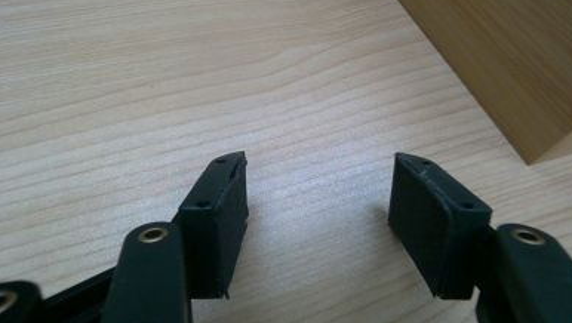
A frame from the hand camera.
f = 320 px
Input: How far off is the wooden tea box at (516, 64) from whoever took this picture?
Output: Roughly 0.113 meters
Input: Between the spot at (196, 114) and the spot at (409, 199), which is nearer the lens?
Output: The spot at (409, 199)
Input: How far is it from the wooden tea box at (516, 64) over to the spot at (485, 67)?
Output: Roughly 0.014 meters
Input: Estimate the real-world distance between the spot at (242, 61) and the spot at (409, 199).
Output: Roughly 0.098 meters
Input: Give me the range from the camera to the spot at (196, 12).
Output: Roughly 0.163 meters
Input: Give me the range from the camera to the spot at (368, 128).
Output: Roughly 0.126 meters
